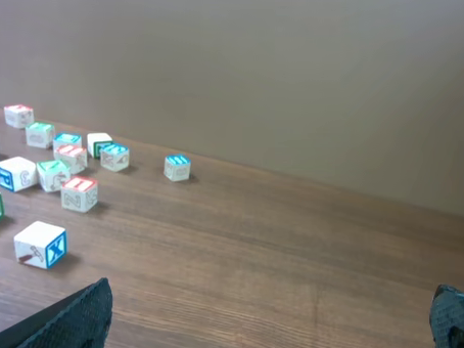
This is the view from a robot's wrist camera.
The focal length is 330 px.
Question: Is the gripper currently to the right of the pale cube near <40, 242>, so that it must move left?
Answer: yep

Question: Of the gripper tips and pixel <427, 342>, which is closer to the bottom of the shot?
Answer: Pixel <427, 342>.

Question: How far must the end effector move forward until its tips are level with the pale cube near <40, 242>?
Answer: 178 millimeters forward.

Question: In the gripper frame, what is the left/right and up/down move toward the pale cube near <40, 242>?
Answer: 215 millimeters left, then 108 millimeters down.

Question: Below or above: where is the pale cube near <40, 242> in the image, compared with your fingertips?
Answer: Above.

